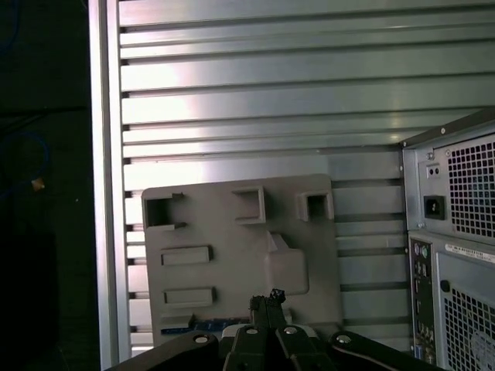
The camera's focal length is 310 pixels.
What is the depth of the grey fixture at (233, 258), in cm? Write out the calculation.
Real size: about 21.8 cm
Opposite edges: (147, 267), (336, 249)
Size in the image = sqrt((336 - 147)^2 + (267 - 249)^2) = 190 px
Distance = focal length * real size / size in the image = 310 * 21.8 / 190 = 35.6 cm
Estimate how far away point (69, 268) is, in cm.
121.8
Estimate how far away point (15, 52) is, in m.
1.247
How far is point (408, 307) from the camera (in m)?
0.348
